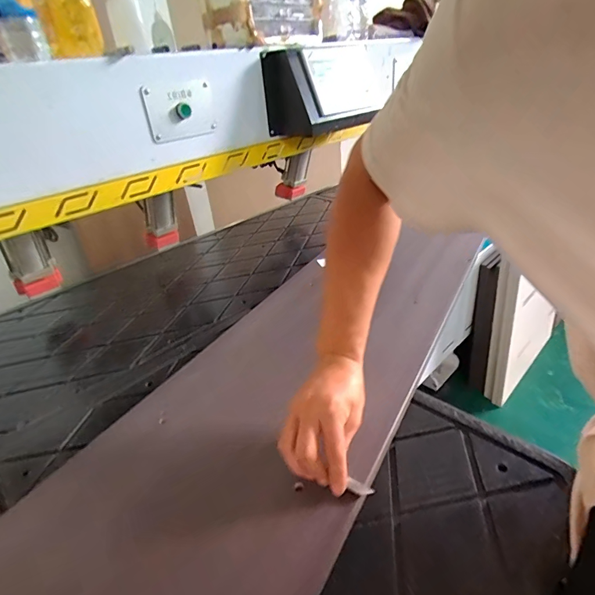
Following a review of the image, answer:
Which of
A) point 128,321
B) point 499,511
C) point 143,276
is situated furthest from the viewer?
point 143,276

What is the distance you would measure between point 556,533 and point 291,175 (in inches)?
41.26

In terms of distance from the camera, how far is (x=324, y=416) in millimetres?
398

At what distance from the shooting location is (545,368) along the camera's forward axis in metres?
1.78

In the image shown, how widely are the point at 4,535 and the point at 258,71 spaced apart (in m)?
0.93

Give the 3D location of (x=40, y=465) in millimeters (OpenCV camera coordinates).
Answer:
(-346, 226, 516)

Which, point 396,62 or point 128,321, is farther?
point 396,62

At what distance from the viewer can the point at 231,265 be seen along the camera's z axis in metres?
1.00

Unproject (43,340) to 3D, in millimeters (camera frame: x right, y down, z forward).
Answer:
(-508, 86, 769)

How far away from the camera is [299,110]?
967 mm

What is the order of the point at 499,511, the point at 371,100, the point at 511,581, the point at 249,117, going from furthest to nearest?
the point at 371,100, the point at 249,117, the point at 499,511, the point at 511,581

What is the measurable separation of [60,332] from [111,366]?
0.20m

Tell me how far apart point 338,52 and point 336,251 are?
872mm

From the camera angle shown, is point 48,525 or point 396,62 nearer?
point 48,525

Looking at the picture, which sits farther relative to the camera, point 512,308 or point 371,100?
point 512,308

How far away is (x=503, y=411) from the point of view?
69.29 inches

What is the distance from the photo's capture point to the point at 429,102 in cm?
30.2

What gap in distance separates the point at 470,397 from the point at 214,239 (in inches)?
49.18

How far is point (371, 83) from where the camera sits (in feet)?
3.73

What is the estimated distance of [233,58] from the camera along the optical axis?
0.83 meters

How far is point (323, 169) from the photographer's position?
1.77m

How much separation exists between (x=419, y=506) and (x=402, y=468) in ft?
0.15

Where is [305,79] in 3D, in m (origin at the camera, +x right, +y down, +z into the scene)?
(0.019, -0.488, 0.861)
